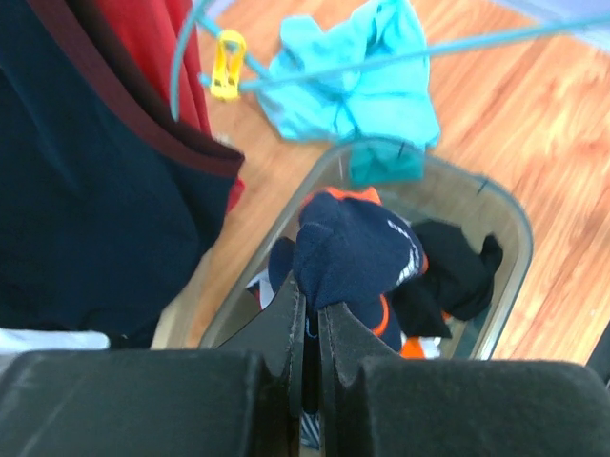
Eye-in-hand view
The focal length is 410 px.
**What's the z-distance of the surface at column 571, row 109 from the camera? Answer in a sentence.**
From where the picture was taken, the surface at column 571, row 109 is about 559 mm away.

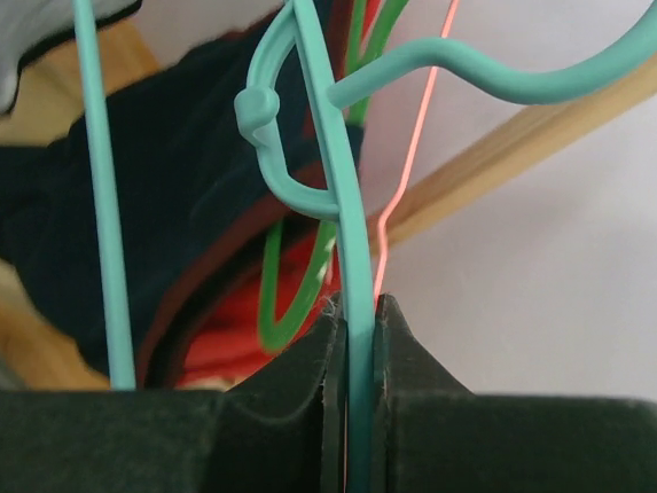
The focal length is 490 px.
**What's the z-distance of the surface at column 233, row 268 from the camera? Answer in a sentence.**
From where the picture was taken, the surface at column 233, row 268 is about 307 mm away.

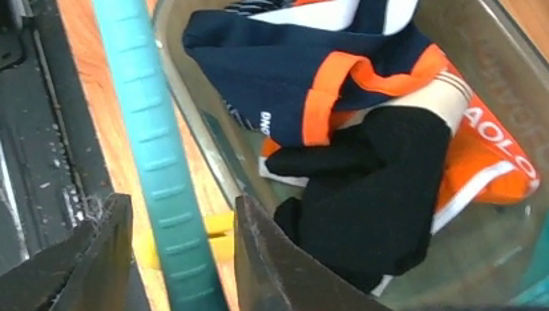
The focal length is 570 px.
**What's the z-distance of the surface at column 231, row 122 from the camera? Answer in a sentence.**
From where the picture was taken, the surface at column 231, row 122 is about 516 mm away.

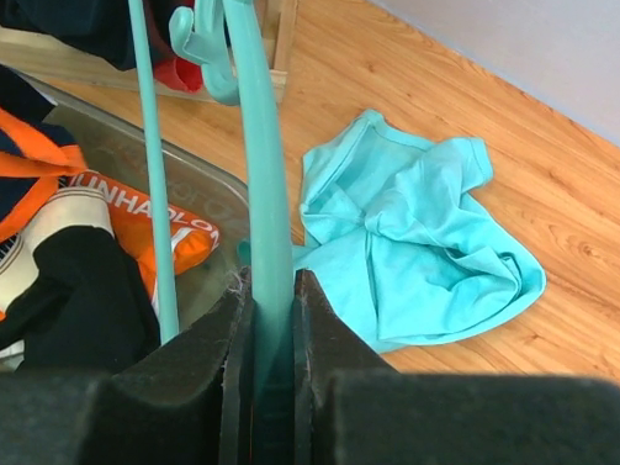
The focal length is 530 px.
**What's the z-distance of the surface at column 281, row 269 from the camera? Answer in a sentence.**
From where the picture was taken, the surface at column 281, row 269 is about 120 mm away.

